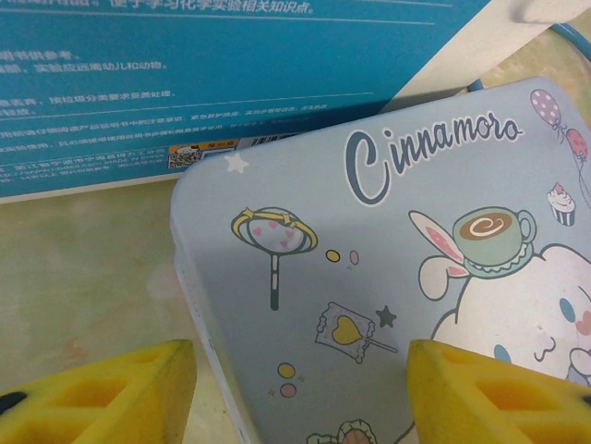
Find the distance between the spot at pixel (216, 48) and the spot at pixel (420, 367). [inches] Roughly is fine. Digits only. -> 3
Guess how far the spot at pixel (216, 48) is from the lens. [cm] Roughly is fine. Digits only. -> 8
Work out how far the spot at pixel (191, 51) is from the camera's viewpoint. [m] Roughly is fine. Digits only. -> 0.08
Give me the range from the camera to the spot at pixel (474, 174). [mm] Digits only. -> 126
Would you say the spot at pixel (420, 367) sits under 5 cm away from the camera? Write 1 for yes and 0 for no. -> 0
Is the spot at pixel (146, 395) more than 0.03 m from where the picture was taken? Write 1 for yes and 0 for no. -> 1
